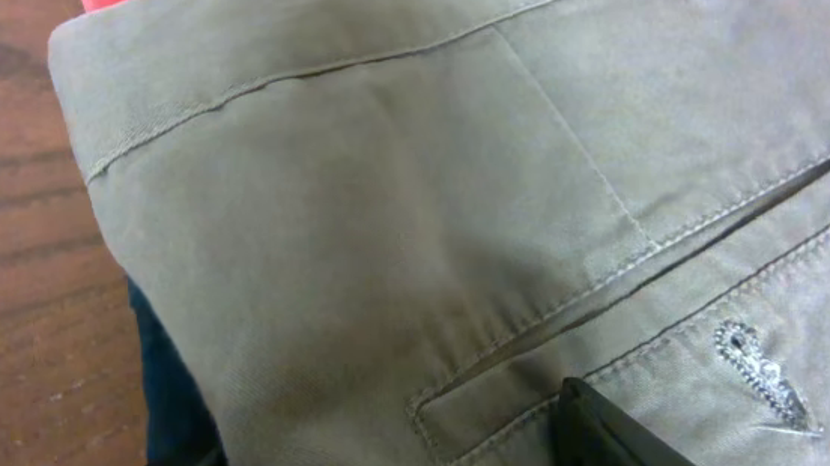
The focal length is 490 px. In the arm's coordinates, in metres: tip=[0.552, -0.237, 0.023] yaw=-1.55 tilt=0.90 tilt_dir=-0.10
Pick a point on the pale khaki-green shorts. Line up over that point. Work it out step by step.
Pale khaki-green shorts: at (385, 217)
Where the gripper would land: (411, 425)
Gap right in the image ≈ -0.008 m
Gap up in the image ≈ 0.035 m
Image right, in the arm's axes = (cos(yaw), sin(yaw)) = (cos(-1.55), sin(-1.55)) = (0.021, -1.000)
Image up, in the arm's axes = (-sin(yaw), cos(yaw)) = (1.000, 0.021)
Move = gap right · image right + gap up · image up = -0.008 · (0.021, -1.000) + 0.035 · (1.000, 0.021) = (0.035, 0.009) m
New position = tip + move = (0.552, -0.237) + (0.035, 0.009) = (0.587, -0.228) m
Distance to move = √(0.035² + 0.009²) = 0.036 m
Lined up already (within 0.02 m)? 0.036 ≥ 0.02, so no
